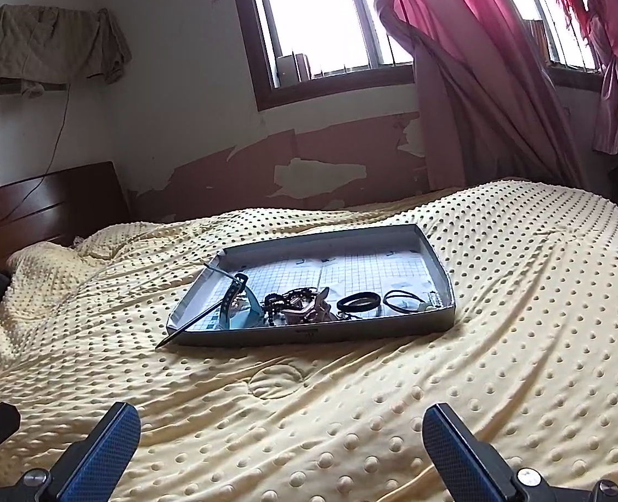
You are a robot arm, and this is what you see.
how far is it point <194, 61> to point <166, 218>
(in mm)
around 814 mm
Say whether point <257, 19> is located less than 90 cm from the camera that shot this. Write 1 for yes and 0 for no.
0
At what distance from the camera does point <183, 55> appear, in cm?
around 135.0 cm
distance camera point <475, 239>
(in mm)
around 497 mm
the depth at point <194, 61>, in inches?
around 52.9 in
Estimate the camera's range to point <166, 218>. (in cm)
around 163.4 cm
